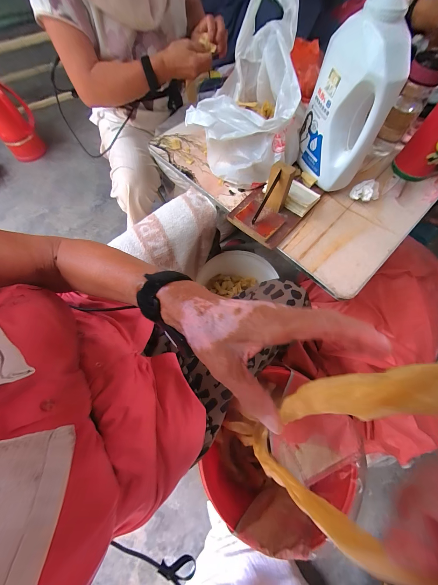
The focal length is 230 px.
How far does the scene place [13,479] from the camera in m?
0.17

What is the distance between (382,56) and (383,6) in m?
0.05

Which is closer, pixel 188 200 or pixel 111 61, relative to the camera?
pixel 188 200

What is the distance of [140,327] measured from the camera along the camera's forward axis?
39.9 centimetres

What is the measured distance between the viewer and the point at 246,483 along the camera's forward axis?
1.866 ft

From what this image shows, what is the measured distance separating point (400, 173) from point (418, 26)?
529mm

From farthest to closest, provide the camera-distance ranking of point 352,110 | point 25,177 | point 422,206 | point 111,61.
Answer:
point 25,177
point 111,61
point 422,206
point 352,110

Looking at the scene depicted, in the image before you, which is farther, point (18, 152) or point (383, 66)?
point (18, 152)

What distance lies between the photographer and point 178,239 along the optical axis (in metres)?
0.49

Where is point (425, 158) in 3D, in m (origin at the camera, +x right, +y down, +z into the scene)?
(0.447, -0.289, 0.494)

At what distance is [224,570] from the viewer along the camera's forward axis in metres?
0.55

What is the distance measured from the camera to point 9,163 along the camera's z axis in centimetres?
145.0

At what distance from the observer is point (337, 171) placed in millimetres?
455

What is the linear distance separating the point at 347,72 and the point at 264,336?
461 mm

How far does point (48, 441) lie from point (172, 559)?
74.3 cm

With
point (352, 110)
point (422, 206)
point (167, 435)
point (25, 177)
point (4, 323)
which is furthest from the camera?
point (25, 177)

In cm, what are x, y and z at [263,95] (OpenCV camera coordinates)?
(9.6, -42.5, 49.3)

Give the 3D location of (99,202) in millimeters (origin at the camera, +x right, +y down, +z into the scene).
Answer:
(-631, -474, 1205)

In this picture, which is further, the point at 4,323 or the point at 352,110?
the point at 352,110

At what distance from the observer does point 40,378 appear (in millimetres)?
216

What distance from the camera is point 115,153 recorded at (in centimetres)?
70.3

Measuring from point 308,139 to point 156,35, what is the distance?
0.62 m

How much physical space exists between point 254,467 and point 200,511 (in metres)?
0.25
